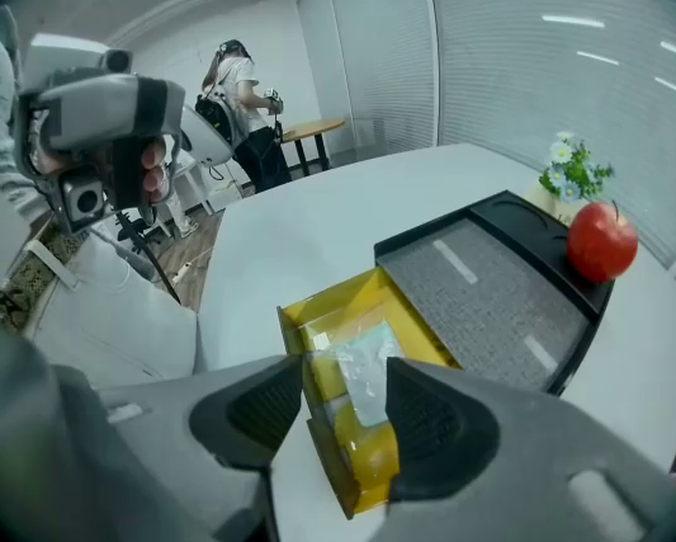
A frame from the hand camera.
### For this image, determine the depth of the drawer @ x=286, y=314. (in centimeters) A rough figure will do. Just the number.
21

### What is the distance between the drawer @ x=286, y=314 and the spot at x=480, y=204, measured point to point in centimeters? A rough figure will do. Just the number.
29

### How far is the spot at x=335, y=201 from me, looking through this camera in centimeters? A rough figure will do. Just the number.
43

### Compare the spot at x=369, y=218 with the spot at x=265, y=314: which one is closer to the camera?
spot at x=265, y=314

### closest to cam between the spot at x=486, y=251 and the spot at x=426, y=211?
spot at x=486, y=251

